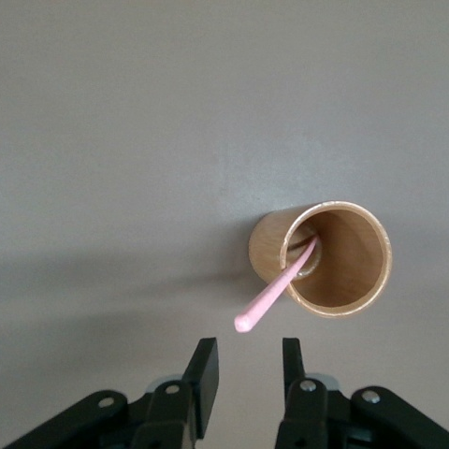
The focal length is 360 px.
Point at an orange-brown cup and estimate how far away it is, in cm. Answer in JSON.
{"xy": [344, 273], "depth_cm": 30.1}
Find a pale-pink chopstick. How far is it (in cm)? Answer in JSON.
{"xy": [245, 322], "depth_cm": 17.1}
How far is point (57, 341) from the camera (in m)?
0.312
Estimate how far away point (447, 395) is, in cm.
40.2
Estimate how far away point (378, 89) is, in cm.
37.4
